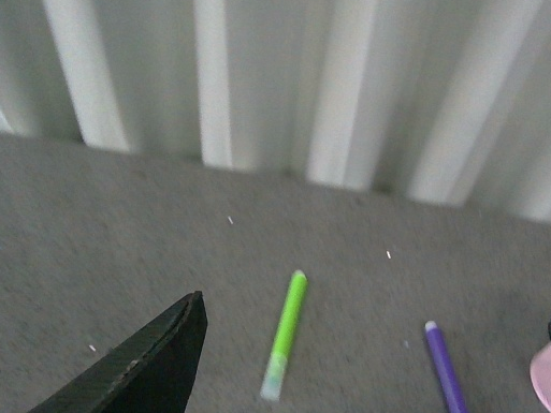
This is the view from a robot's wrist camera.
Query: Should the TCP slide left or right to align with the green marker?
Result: left
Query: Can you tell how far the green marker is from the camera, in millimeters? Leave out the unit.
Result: 378
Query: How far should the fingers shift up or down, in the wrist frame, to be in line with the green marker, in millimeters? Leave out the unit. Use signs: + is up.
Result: -232
